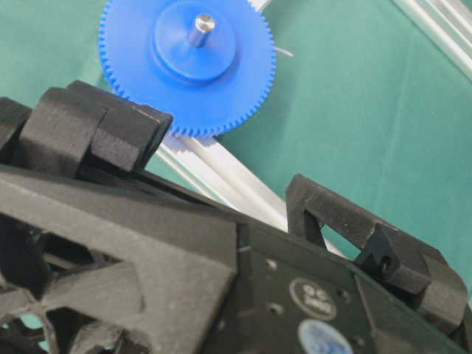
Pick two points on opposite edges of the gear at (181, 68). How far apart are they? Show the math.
Actual span ≈ 11.6 cm
Opposite edges: (102, 68), (275, 68)
Span in pixels = 275 − 102 = 173 px
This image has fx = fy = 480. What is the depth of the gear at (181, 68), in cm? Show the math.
Depth = focal length × actual span ÷ span in pixels = 480 × 11.6 ÷ 173 = 32.2 cm
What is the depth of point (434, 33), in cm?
40.8
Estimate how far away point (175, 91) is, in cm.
30.3
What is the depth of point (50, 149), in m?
0.112
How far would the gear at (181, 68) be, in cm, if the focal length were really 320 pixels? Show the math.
Depth = focal length × actual span ÷ span in pixels = 320 × 11.6 ÷ 173 = 21.5 cm
